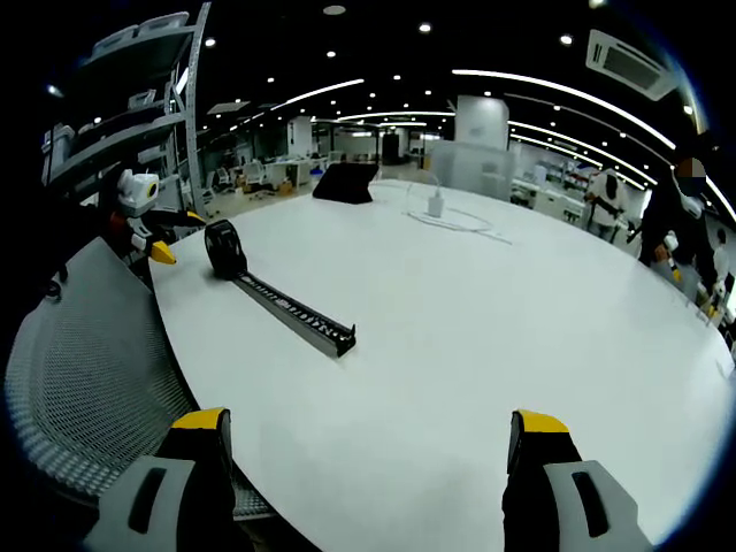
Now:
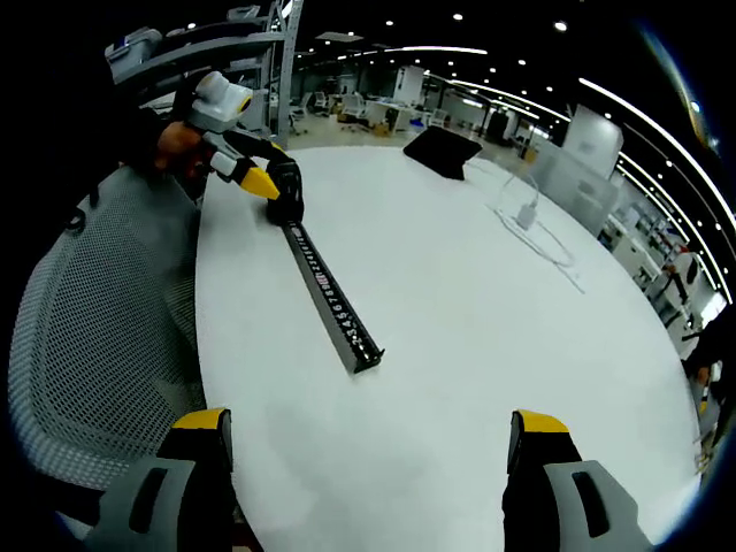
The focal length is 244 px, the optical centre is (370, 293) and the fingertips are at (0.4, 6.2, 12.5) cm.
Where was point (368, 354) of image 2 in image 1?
[343, 337]
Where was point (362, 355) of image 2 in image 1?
[338, 340]
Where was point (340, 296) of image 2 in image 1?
[303, 307]
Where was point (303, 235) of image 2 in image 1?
[252, 279]
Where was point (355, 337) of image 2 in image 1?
[327, 329]
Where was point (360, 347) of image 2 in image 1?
[334, 335]
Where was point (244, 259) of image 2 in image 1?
[206, 310]
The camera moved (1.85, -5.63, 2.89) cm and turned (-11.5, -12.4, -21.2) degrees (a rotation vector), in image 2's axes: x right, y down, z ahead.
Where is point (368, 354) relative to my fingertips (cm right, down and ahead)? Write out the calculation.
Match in image 1: (343, 337)
Lens distortion: small
With the camera's turn undone = (343, 337) rotated by (11.5, 12.4, 21.2) degrees = (390, 286)
Parallax in y = 286 − 354 = -68 px
Pixels from centre = 286 − 293 = -7 px
Depth = (focal length × move down − pixels from centre × move ahead) ÷ parallax = (244 × (-5.63) − (-7) × 2.89) ÷ (-68) = (-1373.72 − (-20.23)) ÷ (-68) = -1353.49 ÷ (-68) = 19.9 cm
Right of the camera = (x − centre x) × depth ÷ focal length = (368 − 370) × 19.9 ÷ 244 = -0.2 cm
Down from the camera = (y − centre y) × depth ÷ focal length = (354 − 293) × 19.9 ÷ 244 = 5.0 cm
Offset = (right, down, depth) − fingertips = (-0.2, 5.0, 19.9) − (0.4, 6.2, 12.5) = (-0.6, -1.2, 7.4) cm
Between the fingers? no
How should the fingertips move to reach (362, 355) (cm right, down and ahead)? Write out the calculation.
Match in image 1: (338, 340)
Lens distortion: small
With the camera's turn undone = (338, 340) rotated by (11.5, 12.4, 21.2) degrees = (385, 286)
Parallax in y = 286 − 355 = -69 px
Pixels from centre = 286 − 293 = -7 px
Depth = (focal length × move down − pixels from centre × move ahead) ÷ parallax = (244 × (-5.63) − (-7) × 2.89) ÷ (-69) = (-1373.72 − (-20.23)) ÷ (-69) = -1353.49 ÷ (-69) = 19.6 cm
Right of the camera = (x − centre x) × depth ÷ focal length = (362 − 370) × 19.6 ÷ 244 = -0.6 cm
Down from the camera = (y − centre y) × depth ÷ focal length = (355 − 293) × 19.6 ÷ 244 = 5.0 cm
Offset = (right, down, depth) − fingertips = (-0.6, 5.0, 19.6) − (0.4, 6.2, 12.5) = (-1.0, -1.2, 7.1) cm
Between the fingers? no
